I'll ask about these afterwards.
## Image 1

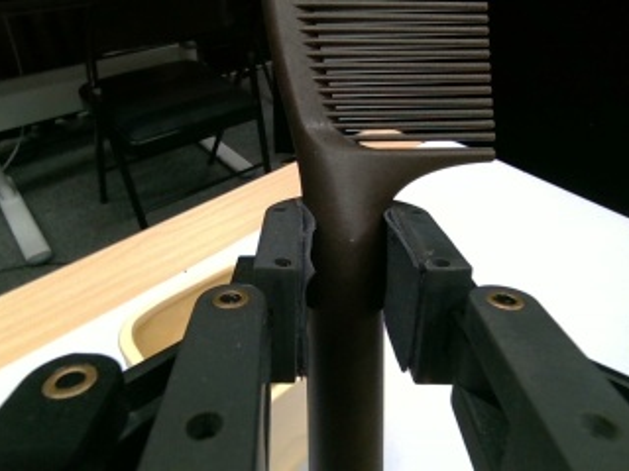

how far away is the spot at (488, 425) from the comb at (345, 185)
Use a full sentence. From the comb at (345, 185) to the spot at (488, 425) it is 5.6 cm.
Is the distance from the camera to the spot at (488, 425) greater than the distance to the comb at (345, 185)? no
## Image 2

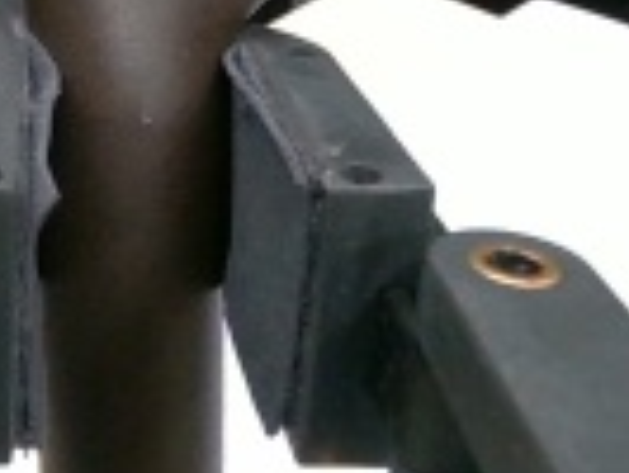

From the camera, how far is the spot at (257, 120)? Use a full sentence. The spot at (257, 120) sits 9.3 cm from the camera.
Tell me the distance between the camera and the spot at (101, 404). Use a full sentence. The spot at (101, 404) has a depth from the camera of 10.3 cm.
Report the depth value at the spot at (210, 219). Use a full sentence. The spot at (210, 219) is at a depth of 10.4 cm.
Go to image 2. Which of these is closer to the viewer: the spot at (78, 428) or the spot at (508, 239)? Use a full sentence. Weighing the spot at (78, 428) against the spot at (508, 239) for camera distance, the nearer is the spot at (508, 239).
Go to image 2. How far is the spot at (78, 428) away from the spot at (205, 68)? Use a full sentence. The 3D distance between the spot at (78, 428) and the spot at (205, 68) comes to 3.8 cm.
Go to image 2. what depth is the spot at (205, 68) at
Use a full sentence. The distance from the camera to the spot at (205, 68) is 10.0 cm.
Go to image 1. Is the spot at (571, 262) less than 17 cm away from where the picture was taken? no
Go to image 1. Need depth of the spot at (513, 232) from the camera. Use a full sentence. The spot at (513, 232) is at a depth of 44.3 cm.
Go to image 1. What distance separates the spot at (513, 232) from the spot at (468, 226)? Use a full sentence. The distance of the spot at (513, 232) from the spot at (468, 226) is about 4.7 cm.
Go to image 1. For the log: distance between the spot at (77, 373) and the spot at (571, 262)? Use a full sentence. Going straight from the spot at (77, 373) to the spot at (571, 262) covers 45.2 cm.
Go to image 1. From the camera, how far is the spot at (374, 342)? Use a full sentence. The camera sees the spot at (374, 342) at a depth of 10.2 cm.
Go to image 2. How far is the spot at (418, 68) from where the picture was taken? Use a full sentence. As far as I can tell, the spot at (418, 68) is 51.1 cm from the camera.
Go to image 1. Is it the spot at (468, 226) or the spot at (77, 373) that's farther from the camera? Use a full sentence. From the camera's viewpoint, the farther of the spot at (468, 226) and the spot at (77, 373) is the spot at (468, 226).
